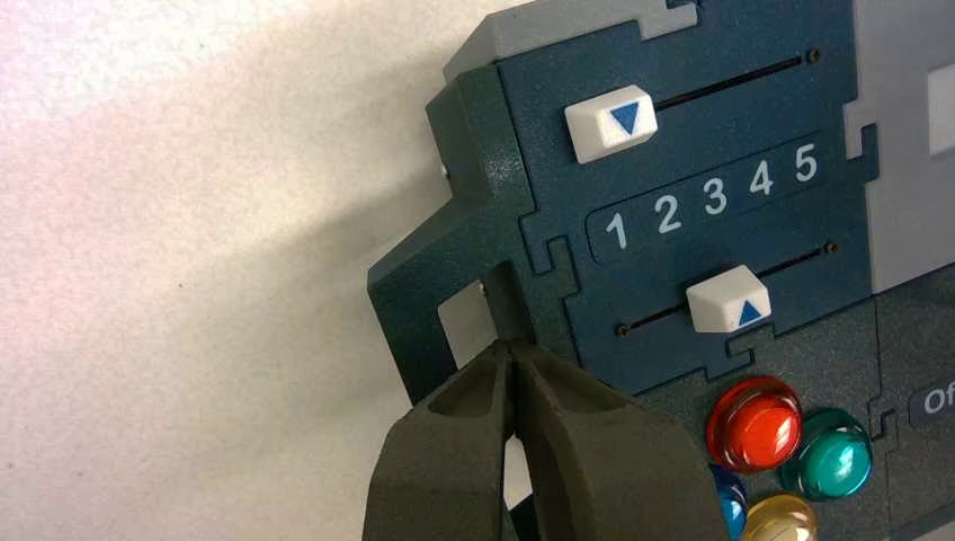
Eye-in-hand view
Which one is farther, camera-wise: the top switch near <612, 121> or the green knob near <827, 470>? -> The green knob.
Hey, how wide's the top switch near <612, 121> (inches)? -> 0.8 in.
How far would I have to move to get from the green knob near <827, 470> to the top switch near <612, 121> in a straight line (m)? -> 0.139 m.
